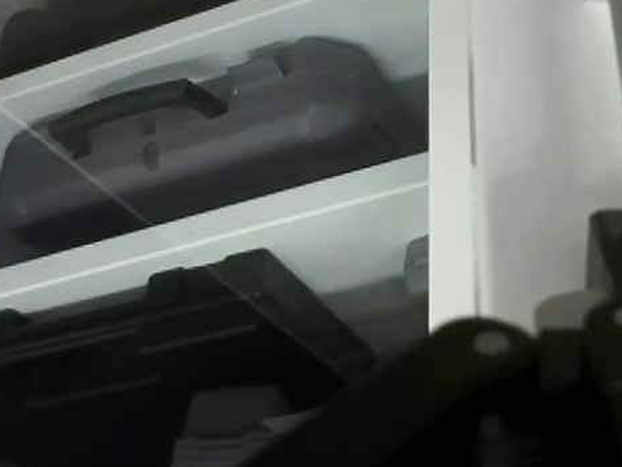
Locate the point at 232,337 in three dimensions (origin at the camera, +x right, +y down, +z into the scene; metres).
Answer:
(-0.049, 0.068, 0.677)

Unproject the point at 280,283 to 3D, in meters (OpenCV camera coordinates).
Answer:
(-0.018, 0.033, 0.679)

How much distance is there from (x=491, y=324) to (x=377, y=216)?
0.511 m

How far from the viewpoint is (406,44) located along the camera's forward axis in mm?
782

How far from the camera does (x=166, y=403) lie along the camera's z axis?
746 millimetres

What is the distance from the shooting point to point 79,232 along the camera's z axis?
2.763 ft

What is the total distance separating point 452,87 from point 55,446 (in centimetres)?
44.8

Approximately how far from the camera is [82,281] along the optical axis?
715mm

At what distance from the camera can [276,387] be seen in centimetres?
72.7

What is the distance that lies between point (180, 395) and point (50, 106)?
11.19 inches

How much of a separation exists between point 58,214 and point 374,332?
0.910ft

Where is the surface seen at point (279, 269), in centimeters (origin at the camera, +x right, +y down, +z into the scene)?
(-1.9, 2.3, 67.8)

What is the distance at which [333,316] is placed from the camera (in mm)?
731

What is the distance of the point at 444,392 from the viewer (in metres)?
0.110

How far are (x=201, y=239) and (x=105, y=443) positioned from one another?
0.220 metres

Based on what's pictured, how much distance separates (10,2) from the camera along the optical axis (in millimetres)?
1035

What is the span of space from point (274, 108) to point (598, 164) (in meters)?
0.583

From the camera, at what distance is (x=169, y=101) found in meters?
0.786
